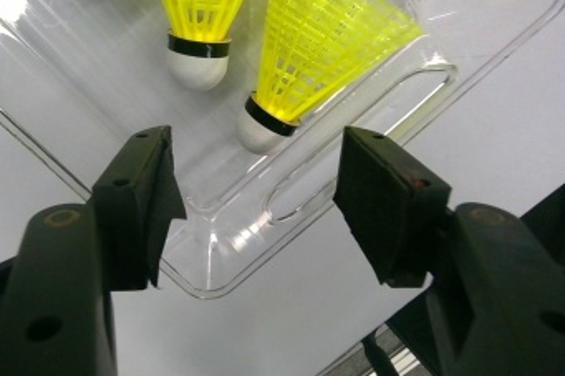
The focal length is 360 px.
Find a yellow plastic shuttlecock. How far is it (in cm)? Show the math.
Location: (337, 28)
Edge pixels: (268, 4), (335, 90)
Span in the image = sqrt((335 - 268)**2 + (90 - 4)**2) = 109 px
Actual span ~ 4.2 cm
Distance = focal length * actual span / span in the image = 360 * 4.2 / 109 = 13.9 cm
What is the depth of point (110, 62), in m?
0.170
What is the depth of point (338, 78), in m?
0.139
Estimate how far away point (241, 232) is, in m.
0.202
